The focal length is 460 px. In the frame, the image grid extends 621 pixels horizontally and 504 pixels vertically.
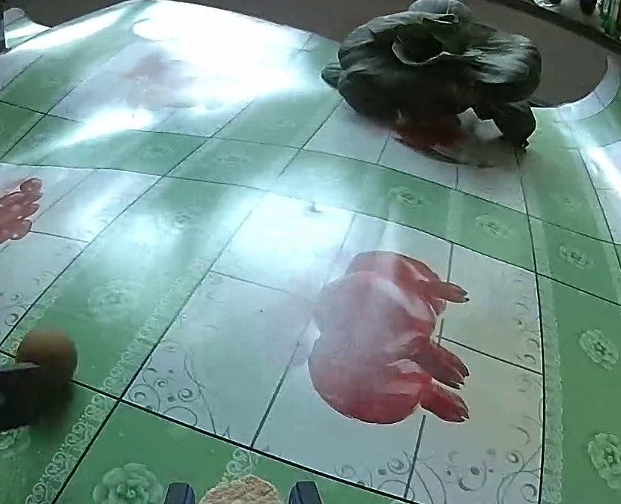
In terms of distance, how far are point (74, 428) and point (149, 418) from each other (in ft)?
0.085

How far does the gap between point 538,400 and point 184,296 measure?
14.4cm

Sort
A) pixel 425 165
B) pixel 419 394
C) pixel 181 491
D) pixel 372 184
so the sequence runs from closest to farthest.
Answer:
pixel 181 491 → pixel 419 394 → pixel 372 184 → pixel 425 165

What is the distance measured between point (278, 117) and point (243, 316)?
20.1 cm

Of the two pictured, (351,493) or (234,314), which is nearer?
(351,493)

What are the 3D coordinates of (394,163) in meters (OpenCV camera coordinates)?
(0.053, -0.057, 0.286)

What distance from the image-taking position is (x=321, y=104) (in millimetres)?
359

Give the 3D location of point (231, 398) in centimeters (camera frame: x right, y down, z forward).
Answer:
(-2.5, 4.7, 14.2)

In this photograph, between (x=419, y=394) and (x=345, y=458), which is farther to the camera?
(x=419, y=394)

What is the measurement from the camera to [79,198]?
0.767 feet

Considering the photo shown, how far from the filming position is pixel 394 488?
0.123m

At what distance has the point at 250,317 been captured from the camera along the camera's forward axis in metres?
0.172

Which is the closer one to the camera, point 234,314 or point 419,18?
point 234,314

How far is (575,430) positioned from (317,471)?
0.102 metres

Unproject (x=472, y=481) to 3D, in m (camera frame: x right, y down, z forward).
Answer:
(0.054, 0.068, 0.127)

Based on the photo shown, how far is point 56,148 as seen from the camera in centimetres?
28.6

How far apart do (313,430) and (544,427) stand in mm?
87

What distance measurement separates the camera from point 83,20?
0.414 metres

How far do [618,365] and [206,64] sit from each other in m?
0.378

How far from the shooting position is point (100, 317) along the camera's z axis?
0.165 m

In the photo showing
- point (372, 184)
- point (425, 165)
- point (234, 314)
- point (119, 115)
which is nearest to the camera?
point (234, 314)

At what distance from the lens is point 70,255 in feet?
0.638

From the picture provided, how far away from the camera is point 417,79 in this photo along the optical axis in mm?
327
